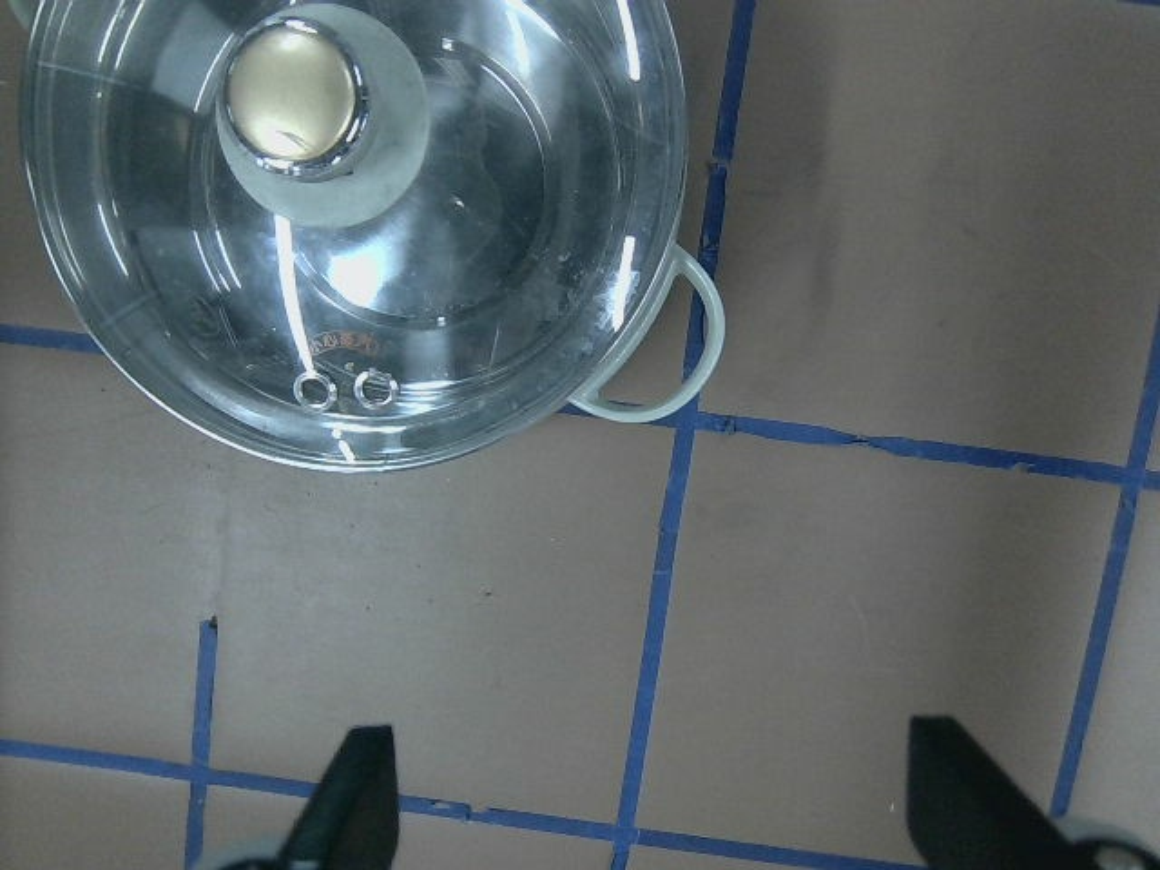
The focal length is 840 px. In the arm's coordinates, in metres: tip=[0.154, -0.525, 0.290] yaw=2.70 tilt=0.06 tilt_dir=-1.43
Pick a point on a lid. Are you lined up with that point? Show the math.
Lid: at (368, 294)
Going straight down, the gripper lands at: (625, 507)
Error right in the picture ≈ -0.116 m
Error up in the picture ≈ 0.110 m
Picture right, in the arm's axes = (cos(yaw), sin(yaw)) = (cos(2.70), sin(2.70)) = (-0.904, 0.427)
Picture up, in the arm's axes = (-sin(yaw), cos(yaw)) = (-0.427, -0.904)
Move = error right * picture right + error up * picture up = -0.116 * (-0.904, 0.427) + 0.110 * (-0.427, -0.904) = (0.058, -0.149) m
Target = tip + move = (0.154, -0.525) + (0.058, -0.149) = (0.212, -0.674) m
Length of the move = sqrt(0.058^2 + (-0.149)^2) = 0.160 m
Lined up (within 0.02 m)? 0.160 >= 0.02, so no
